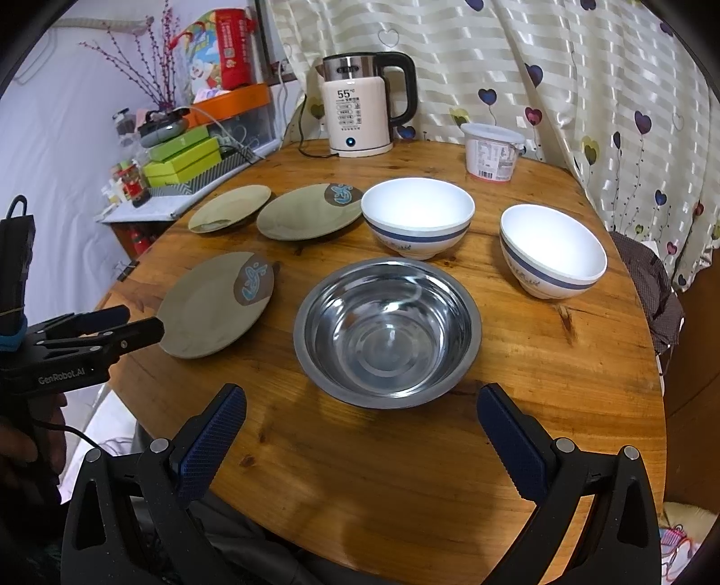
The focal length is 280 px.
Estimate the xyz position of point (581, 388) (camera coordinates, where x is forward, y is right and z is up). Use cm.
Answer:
(16.4, 18.2, -6.8)

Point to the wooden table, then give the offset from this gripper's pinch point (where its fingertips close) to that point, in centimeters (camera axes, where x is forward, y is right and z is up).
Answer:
(405,471), offset (2.2, 2.8, -7.0)

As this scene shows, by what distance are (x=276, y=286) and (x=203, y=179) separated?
500 millimetres

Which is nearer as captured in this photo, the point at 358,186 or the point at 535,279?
the point at 535,279

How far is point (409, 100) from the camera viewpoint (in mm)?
455

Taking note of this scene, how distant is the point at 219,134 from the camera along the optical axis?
610mm

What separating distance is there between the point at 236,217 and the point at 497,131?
46.7cm

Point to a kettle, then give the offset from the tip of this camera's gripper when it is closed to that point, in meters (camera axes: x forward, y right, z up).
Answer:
[360, 103], offset (0.314, 0.001, 0.437)

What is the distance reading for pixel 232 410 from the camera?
3.53 inches

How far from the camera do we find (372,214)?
0.838 feet

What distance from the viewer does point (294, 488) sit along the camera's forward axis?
0.150m

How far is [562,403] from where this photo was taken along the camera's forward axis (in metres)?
0.160

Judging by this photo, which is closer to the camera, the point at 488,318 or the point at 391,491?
the point at 391,491

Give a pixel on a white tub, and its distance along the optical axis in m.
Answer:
[492, 150], 0.361 m

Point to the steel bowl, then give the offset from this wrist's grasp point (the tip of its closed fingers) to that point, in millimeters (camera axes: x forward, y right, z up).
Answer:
(386, 334), offset (90, 20, 13)

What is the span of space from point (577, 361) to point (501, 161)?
1.144 feet

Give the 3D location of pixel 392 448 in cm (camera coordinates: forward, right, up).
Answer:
(16.3, 2.2, -9.4)

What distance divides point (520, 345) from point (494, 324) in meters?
0.031

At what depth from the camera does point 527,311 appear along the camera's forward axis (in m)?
0.223

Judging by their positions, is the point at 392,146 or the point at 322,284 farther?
the point at 392,146

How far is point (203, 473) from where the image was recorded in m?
0.063
